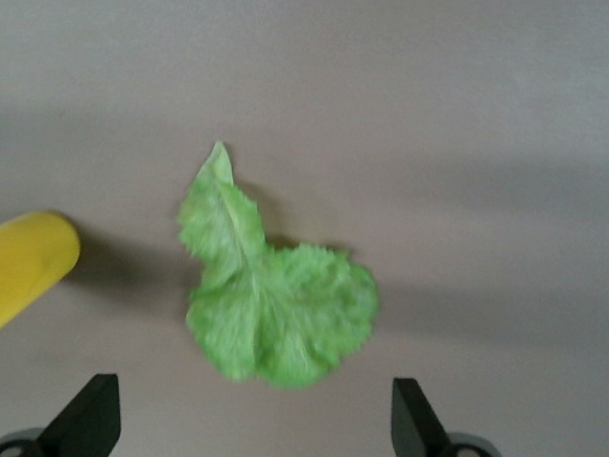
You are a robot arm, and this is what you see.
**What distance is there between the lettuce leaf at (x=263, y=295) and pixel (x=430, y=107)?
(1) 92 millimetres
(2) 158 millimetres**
2

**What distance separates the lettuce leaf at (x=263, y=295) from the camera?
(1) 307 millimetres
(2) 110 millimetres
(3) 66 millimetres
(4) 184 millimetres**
1

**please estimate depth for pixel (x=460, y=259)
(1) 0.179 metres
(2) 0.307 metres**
2

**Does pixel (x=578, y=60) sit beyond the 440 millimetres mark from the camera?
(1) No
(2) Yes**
1

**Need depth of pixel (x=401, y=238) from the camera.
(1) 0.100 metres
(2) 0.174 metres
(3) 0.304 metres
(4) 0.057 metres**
3

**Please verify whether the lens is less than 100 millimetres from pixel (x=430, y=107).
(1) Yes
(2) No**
2

